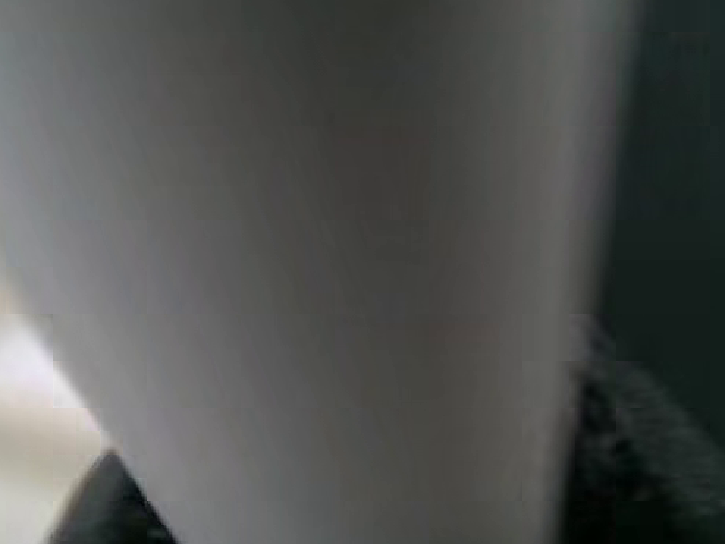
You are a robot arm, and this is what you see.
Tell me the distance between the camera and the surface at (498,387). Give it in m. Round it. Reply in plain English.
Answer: From the viewpoint of this photo, the surface at (498,387) is 0.05 meters away.
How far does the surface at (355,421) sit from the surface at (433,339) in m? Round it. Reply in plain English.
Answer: The direct distance between the surface at (433,339) and the surface at (355,421) works out to 0.01 meters.
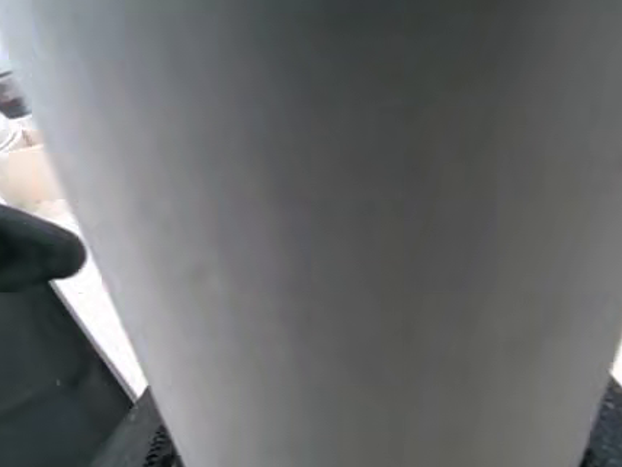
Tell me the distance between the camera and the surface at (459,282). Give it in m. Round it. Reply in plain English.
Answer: From the viewpoint of this photo, the surface at (459,282) is 0.04 meters away.
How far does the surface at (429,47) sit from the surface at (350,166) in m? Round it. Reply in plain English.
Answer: The direct distance between the surface at (350,166) and the surface at (429,47) works out to 0.01 meters.
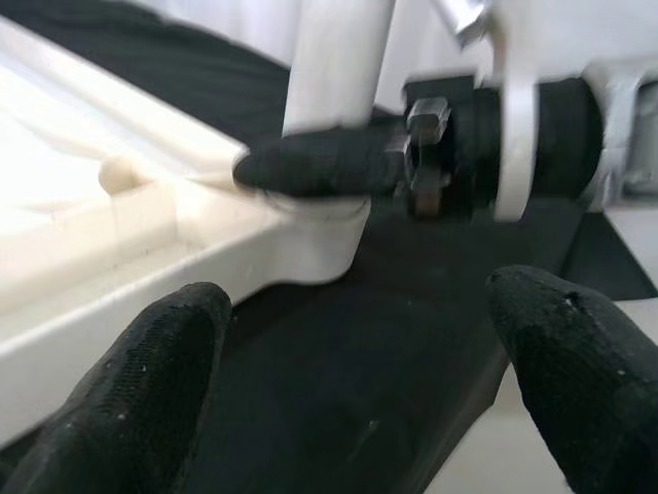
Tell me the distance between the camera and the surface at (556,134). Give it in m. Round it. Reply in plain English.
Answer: From the viewpoint of this photo, the surface at (556,134) is 0.14 meters away.
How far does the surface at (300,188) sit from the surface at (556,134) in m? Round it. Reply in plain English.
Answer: The direct distance between the surface at (556,134) and the surface at (300,188) works out to 0.09 meters.
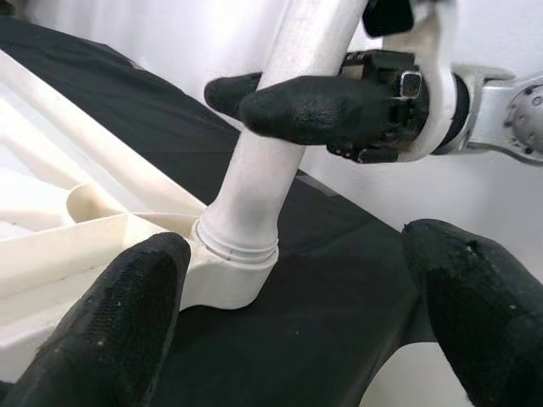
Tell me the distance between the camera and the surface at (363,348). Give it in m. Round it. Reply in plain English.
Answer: From the viewpoint of this photo, the surface at (363,348) is 0.25 meters away.
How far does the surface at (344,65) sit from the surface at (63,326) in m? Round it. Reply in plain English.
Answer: The direct distance between the surface at (63,326) and the surface at (344,65) works out to 0.17 meters.
